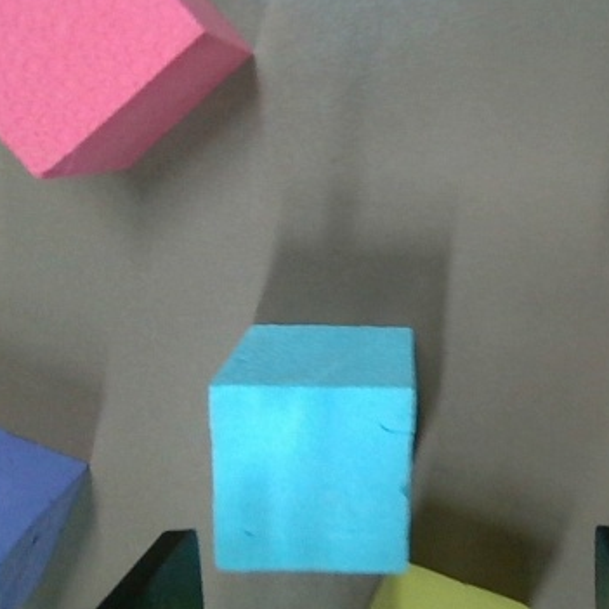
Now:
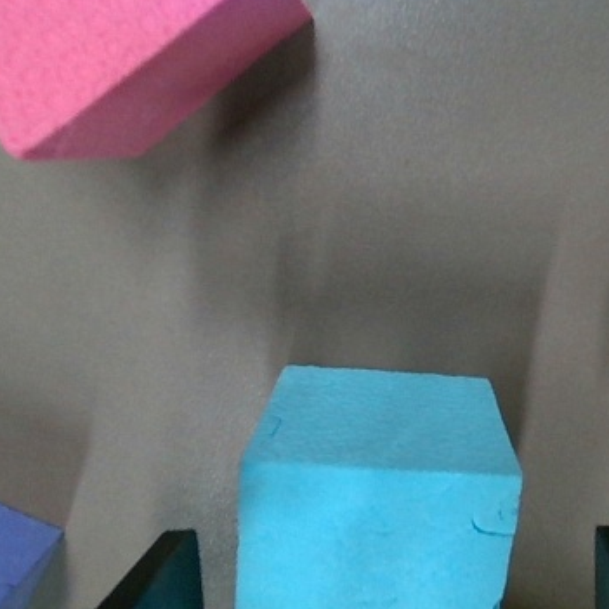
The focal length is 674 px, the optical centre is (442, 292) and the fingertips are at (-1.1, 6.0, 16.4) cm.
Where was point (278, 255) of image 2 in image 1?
[240, 237]
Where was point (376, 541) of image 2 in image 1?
[311, 441]
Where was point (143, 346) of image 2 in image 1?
[141, 314]
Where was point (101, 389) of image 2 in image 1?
[111, 350]
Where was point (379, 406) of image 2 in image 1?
[318, 349]
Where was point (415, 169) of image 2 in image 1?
[341, 166]
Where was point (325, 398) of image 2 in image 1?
[278, 345]
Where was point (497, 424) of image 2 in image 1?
[406, 356]
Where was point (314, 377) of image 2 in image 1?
[272, 331]
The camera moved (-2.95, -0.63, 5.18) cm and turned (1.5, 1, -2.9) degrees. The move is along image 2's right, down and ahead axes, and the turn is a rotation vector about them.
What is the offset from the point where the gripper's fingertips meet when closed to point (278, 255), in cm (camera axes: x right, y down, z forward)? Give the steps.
Match in image 1: (240, 237)
Lens distortion: small
With the camera's turn undone = (240, 237) rotated by (-1.5, -1, 2.9) degrees = (230, 244)
Parallax in x = 230 − 278 = -48 px
Pixels from centre = 230 − 442 = -212 px
Depth = (focal length × move right − pixels from centre × move ahead) / parallax = (674 × (-2.95) − (-212) × 5.18) / (-48) = (-1988.3 − (-1098.16)) / (-48) = -890.14 / (-48) = 18.5 cm
Right of the camera = (x − centre x) × depth / focal length = (278 − 442) × 18.5 / 674 = -4.5 cm
Down from the camera = (y − centre y) × depth / focal length = (255 − 292) × 18.5 / 674 = -1.0 cm
Offset = (right, down, depth) − fingertips = (-4.5, -1.0, 18.5) − (-1.1, 6.0, 16.4) = (-3.4, -7.0, 2.1) cm
Between the fingers? no
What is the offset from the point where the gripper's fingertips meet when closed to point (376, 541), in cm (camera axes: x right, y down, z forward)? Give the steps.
Match in image 1: (311, 441)
Lens distortion: small
With the camera's turn undone = (311, 441) rotated by (-1.5, -1, 2.9) degrees = (290, 453)
Parallax in y = 453 − 541 = -88 px
Pixels from centre = 453 − 292 = 161 px
Depth = (focal length × move down − pixels from centre × move ahead) / parallax = (674 × (-0.63) − 161 × 5.18) / (-88) = (-424.62 − 833.98) / (-88) = -1258.6 / (-88) = 14.3 cm
Right of the camera = (x − centre x) × depth / focal length = (376 − 442) × 14.3 / 674 = -1.4 cm
Down from the camera = (y − centre y) × depth / focal length = (541 − 292) × 14.3 / 674 = 5.3 cm
Offset = (right, down, depth) − fingertips = (-1.4, 5.3, 14.3) − (-1.1, 6.0, 16.4) = (-0.3, -0.7, -2.1) cm
Between the fingers? yes
